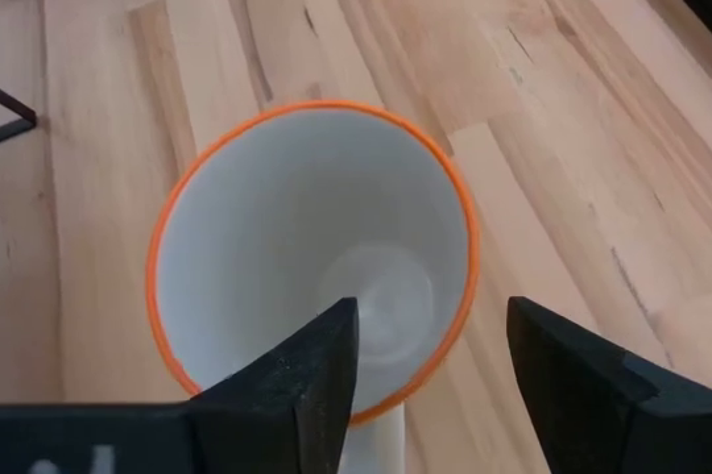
Prompt: The white ceramic handled mug located at (317, 215) is the target. How far do I shift sideways and vertically to align in centimeters? Round it.
Response: Shift 4 cm left and 1 cm up.

Prompt: The white ceramic handled mug located at (317, 215) — how far ahead of the fingertips along the approach axis in centimeters? Round it.
Response: About 4 cm.

